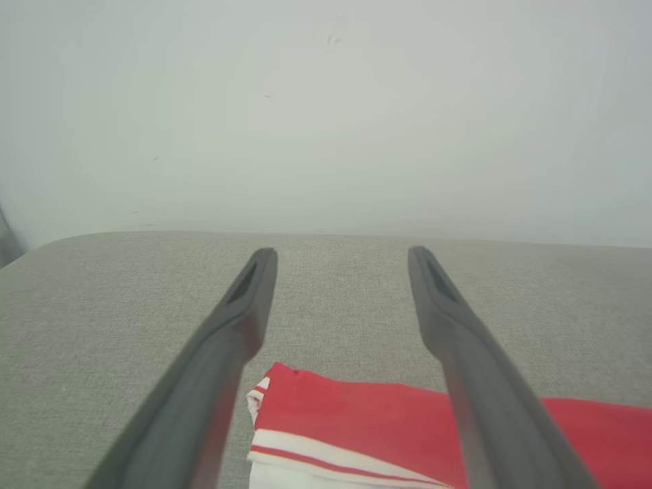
Query: The spot at (394, 125) is how far from the camera?
Result: 58 cm
Query: What's the 3D distance the spot at (394, 125) to the spot at (313, 198)?
Result: 20 cm
Query: Which has more distance from the camera: the spot at (329, 96) or the spot at (115, 331)?
Result: the spot at (329, 96)
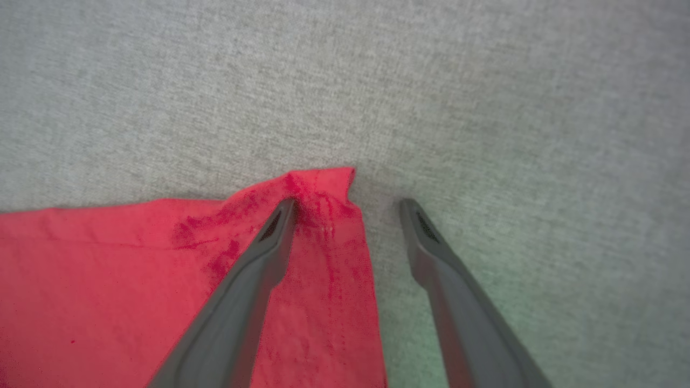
Query: The spot at (337, 323) is how far from the camera?
Result: 10 cm
Query: What's the 3D distance the spot at (621, 40) to the spot at (337, 323)?
Result: 14 cm
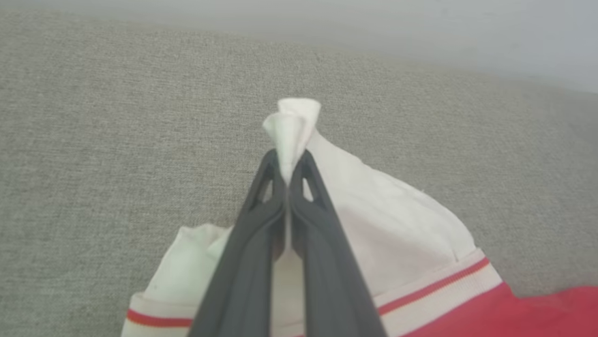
Query: The spot at (515, 197) is how far from the camera?
Result: 23 cm
Query: What's the 3D distance the spot at (470, 9) to the spot at (253, 142)?
Result: 42 cm
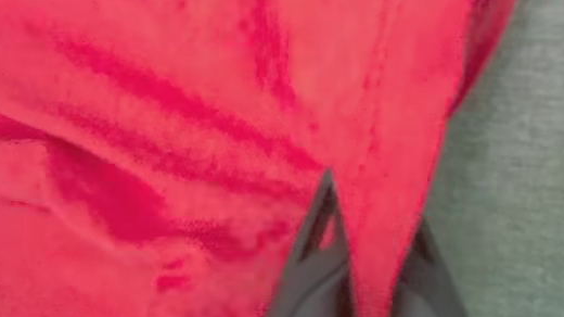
Query: The spot at (120, 277) is how far from the camera?
Result: 14 cm
Query: What's the 3D distance the spot at (280, 18) to the spot at (127, 292)?
Result: 8 cm
